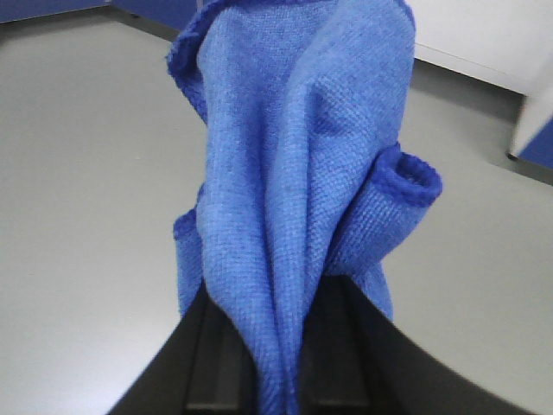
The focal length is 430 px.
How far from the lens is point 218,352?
84 millimetres

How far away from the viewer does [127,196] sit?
1256 millimetres

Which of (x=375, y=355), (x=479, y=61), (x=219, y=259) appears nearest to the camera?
(x=375, y=355)

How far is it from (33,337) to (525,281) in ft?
4.150

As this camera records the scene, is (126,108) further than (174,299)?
Yes

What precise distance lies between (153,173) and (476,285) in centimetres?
97.6

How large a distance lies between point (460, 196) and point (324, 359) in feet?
4.472

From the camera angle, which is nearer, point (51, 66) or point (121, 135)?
point (121, 135)

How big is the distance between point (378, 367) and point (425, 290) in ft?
3.785

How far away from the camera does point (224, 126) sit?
108 mm

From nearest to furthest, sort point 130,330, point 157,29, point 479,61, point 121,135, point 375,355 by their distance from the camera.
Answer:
1. point 375,355
2. point 130,330
3. point 121,135
4. point 479,61
5. point 157,29

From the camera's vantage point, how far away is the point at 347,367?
0.263 ft

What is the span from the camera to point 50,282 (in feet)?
3.599

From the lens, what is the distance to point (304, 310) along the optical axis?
95 millimetres

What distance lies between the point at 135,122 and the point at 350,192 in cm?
141.3

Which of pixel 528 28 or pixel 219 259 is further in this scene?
pixel 528 28

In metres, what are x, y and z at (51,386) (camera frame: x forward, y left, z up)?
(0.958, 0.497, -0.429)

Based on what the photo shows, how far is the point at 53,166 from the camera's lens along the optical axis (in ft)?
4.263

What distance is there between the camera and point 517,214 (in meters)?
1.301

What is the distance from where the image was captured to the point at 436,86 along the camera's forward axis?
5.244 feet

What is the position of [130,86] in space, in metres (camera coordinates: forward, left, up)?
(1.509, 0.510, 0.376)

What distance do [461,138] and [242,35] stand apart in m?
1.491

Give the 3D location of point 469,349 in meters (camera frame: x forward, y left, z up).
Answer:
(1.057, -0.476, -0.384)
